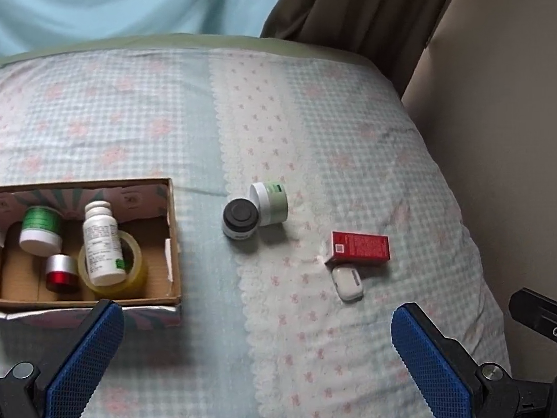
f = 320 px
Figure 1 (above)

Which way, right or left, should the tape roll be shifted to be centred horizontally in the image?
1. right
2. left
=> 1
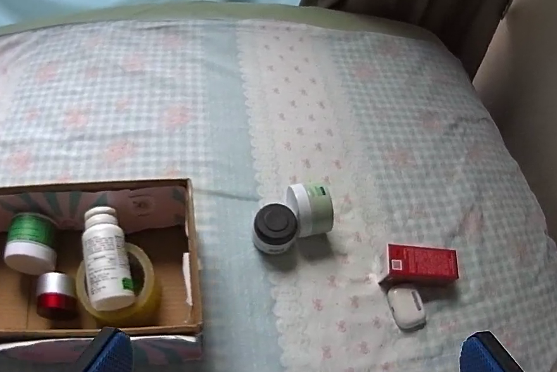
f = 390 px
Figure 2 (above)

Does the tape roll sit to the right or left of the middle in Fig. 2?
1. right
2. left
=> 2
